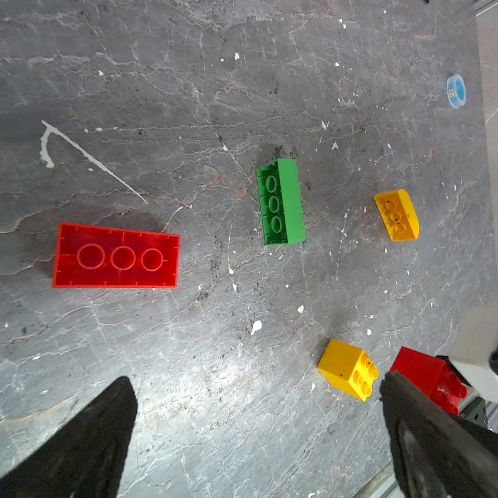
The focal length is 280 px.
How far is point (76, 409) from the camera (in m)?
0.161
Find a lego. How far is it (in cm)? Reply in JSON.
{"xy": [101, 256], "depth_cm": 15.5}
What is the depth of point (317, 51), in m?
0.297
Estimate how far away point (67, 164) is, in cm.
16.5
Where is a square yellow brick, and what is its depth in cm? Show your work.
Position in the image: (395, 204)
Edge pixels: (389, 192), (409, 239)
Size in the image = sqrt((409 - 389)^2 + (239 - 192)^2) = 51 px
True size ≈ 6.3 cm
Distance from the camera = focal length * true size / size in the image = 280 * 6.3 / 51 = 34.6 cm
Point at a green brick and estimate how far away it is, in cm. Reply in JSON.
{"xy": [279, 184], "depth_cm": 22.5}
